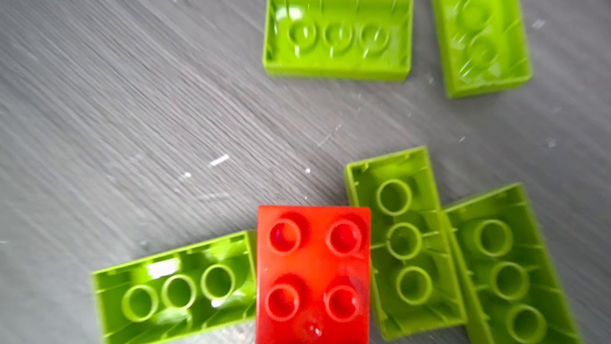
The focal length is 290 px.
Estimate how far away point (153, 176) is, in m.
0.139
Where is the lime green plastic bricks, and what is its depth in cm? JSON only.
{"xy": [337, 34], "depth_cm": 13.0}
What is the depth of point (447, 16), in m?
0.129
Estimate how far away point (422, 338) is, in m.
0.129
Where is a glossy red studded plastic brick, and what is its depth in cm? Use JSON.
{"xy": [313, 296], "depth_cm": 7.8}
